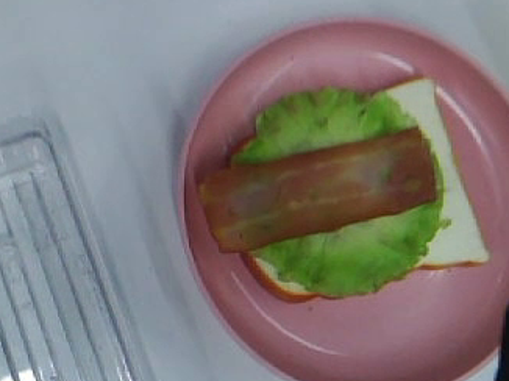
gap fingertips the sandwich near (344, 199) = 304 millimetres
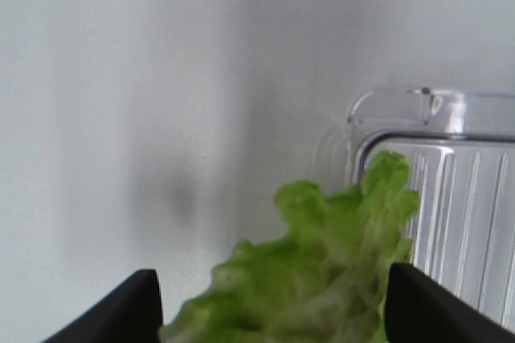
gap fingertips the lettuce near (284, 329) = 27 millimetres
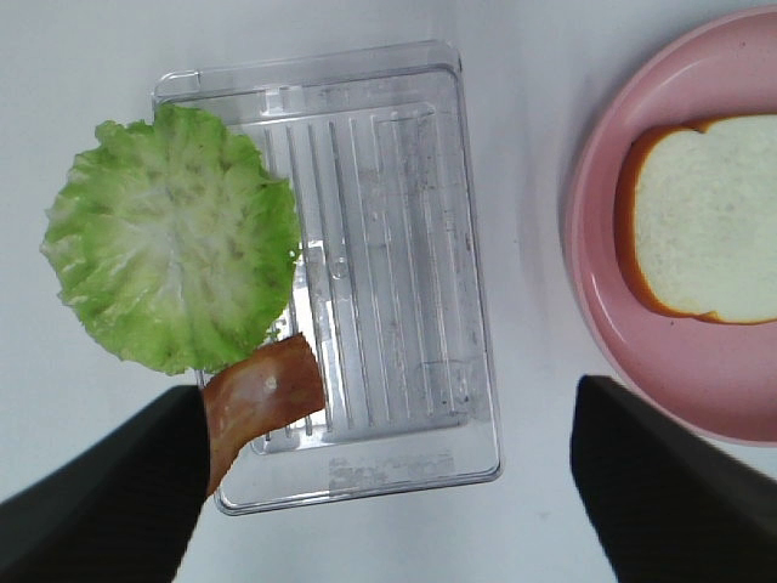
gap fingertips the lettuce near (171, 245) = 168 millimetres
